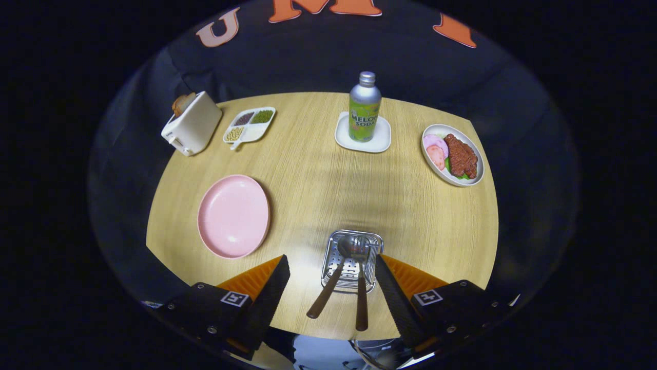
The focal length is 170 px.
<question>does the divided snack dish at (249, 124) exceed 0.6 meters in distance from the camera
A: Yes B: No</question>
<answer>B</answer>
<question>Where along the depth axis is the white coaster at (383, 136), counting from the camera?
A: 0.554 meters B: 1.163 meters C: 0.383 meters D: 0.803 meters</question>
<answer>C</answer>
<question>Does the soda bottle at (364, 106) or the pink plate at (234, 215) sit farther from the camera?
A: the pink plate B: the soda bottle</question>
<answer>A</answer>
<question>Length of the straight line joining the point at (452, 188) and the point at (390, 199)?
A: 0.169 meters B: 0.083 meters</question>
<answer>A</answer>
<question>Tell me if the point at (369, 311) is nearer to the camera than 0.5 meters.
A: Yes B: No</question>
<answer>A</answer>
